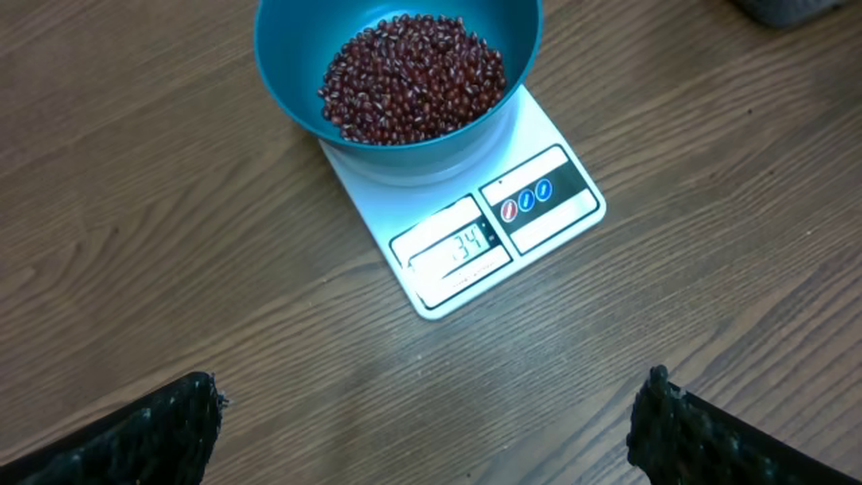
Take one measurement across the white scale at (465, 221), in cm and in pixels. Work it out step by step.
True size ≈ 15.2 cm
Opposite edges: (373, 234), (556, 128)
Size in the image = sqrt((556 - 373)^2 + (234 - 128)^2) = 211 px
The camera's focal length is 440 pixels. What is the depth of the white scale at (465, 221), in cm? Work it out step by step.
Distance = focal length * true size / size in the image = 440 * 15.2 / 211 = 31.7 cm
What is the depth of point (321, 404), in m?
0.300
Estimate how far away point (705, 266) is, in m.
0.307
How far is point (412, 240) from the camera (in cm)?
30.4
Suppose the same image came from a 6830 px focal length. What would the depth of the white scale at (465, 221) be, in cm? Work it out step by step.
Distance = focal length * true size / size in the image = 6830 * 15.2 / 211 = 492.0 cm
